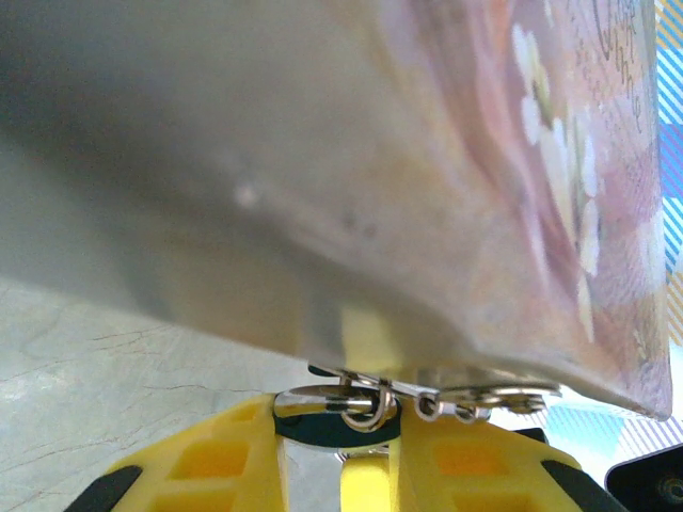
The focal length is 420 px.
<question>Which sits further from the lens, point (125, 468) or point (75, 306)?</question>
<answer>point (75, 306)</answer>
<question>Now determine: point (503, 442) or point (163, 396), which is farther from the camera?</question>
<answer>point (163, 396)</answer>
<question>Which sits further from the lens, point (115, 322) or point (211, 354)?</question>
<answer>point (211, 354)</answer>
